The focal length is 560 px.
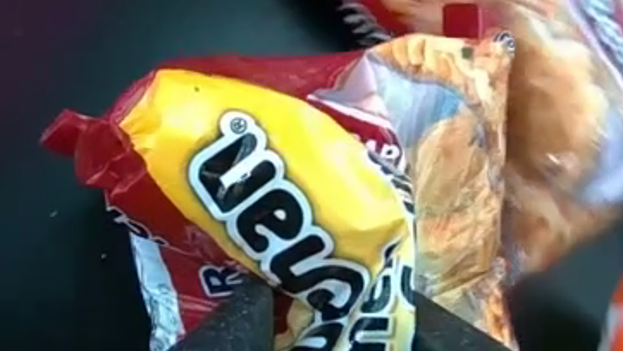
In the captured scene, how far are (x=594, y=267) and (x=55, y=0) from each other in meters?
0.180

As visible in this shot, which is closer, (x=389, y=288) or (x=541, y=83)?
(x=389, y=288)

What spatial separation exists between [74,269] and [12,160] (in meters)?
0.031

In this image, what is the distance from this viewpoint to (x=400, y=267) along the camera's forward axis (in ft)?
0.282

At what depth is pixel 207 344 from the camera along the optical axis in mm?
73

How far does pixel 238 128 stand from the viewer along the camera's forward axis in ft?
0.289

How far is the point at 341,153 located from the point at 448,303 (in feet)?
0.139

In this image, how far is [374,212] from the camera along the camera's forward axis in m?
0.085

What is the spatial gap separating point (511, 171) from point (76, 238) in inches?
4.42

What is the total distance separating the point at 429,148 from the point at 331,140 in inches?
1.09

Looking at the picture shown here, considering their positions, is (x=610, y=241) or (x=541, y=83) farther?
(x=610, y=241)

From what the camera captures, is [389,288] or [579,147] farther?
[579,147]

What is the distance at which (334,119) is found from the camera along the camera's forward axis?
9.4cm

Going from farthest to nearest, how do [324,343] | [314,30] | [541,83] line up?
[314,30] > [541,83] > [324,343]

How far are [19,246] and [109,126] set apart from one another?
0.205 ft

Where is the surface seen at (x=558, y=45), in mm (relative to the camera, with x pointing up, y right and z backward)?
(32, 61, -143)

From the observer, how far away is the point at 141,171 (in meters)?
0.087

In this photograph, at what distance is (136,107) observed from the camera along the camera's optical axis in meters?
0.091

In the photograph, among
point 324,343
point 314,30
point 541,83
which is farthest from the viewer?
point 314,30

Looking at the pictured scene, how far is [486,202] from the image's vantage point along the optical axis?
0.380ft

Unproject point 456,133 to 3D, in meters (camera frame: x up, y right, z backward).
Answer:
(0.008, 0.028, -0.112)

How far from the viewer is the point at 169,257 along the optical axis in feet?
0.309

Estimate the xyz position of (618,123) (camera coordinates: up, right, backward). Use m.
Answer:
(0.013, 0.078, -0.149)
